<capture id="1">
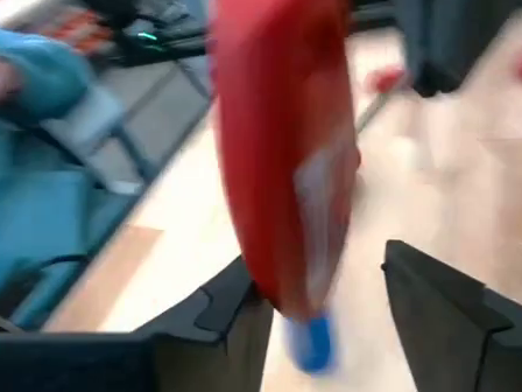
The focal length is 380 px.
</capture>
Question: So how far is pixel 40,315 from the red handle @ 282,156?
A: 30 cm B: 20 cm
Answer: A

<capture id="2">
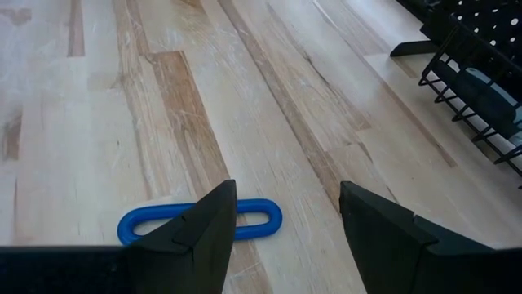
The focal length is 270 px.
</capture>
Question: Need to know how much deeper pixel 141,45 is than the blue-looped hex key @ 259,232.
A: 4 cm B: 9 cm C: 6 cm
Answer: B

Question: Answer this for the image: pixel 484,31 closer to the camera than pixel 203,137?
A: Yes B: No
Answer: B

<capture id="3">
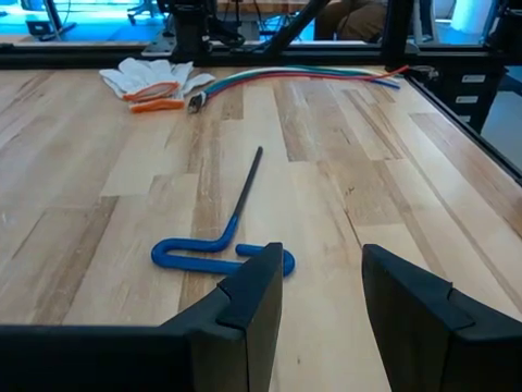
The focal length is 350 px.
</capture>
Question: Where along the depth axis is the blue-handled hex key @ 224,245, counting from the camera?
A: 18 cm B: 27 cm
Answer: B

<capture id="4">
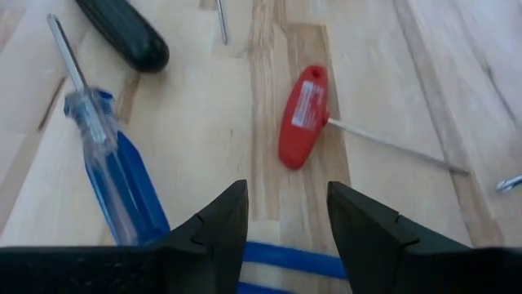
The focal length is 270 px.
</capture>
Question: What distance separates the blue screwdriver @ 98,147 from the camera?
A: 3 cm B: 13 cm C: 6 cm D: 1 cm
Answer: B

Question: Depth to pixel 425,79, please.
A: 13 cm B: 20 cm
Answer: B

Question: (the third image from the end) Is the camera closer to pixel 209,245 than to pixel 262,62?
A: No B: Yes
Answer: B

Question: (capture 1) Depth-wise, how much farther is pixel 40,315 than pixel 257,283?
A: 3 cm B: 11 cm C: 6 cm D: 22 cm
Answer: D

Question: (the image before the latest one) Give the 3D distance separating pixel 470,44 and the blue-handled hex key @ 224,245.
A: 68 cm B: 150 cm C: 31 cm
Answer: A

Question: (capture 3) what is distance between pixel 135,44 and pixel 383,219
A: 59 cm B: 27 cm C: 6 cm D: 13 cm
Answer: A

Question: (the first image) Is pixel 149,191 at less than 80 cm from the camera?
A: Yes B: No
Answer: A

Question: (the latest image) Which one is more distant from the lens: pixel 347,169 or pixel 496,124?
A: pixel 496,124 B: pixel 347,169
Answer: A

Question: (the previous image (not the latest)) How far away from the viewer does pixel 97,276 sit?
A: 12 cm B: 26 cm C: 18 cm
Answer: B

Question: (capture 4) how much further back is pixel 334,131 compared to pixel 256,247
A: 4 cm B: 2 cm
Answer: A

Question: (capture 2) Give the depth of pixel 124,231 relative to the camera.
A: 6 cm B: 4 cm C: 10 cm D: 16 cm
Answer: D

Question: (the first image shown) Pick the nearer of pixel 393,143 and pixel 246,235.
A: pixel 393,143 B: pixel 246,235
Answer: B

